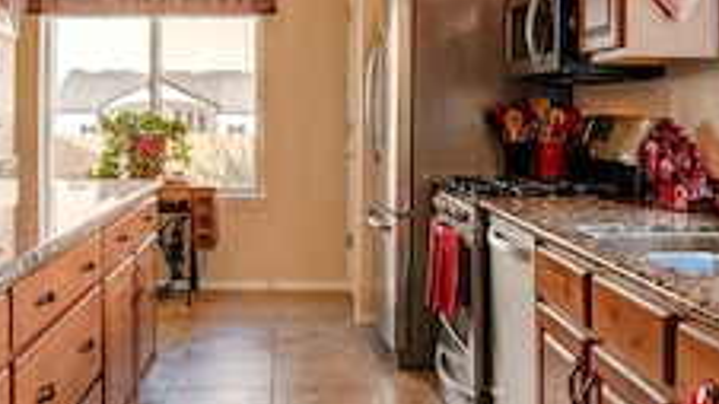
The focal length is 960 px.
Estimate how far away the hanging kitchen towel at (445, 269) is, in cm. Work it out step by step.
Opposite edges: (451, 222), (446, 319)
Physical size ≈ 36.7 cm
Size in pixels = √((451 - 446)² + (319 - 222)²) = 97 px
Distance = focal length × physical size / size in pixels = 960 × 36.7 / 97 = 363.2 cm
